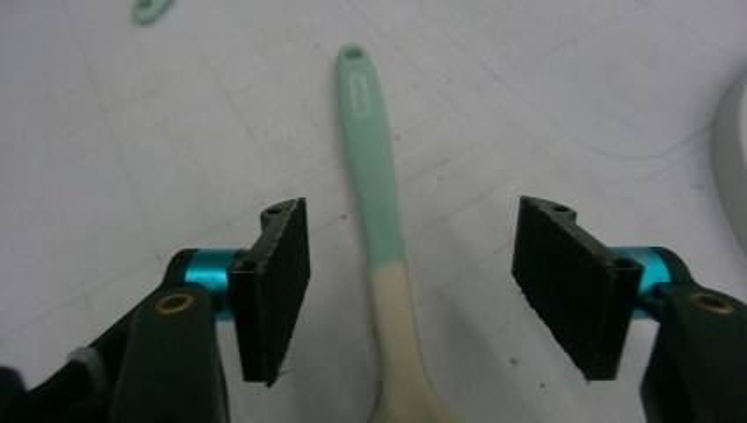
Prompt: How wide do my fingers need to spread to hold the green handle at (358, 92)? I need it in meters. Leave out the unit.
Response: 0.016

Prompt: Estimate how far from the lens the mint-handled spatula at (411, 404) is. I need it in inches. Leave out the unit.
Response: 4.0

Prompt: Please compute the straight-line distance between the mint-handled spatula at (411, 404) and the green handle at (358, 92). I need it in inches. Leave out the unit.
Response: 4.7

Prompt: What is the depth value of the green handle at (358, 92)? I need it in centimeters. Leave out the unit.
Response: 16.1

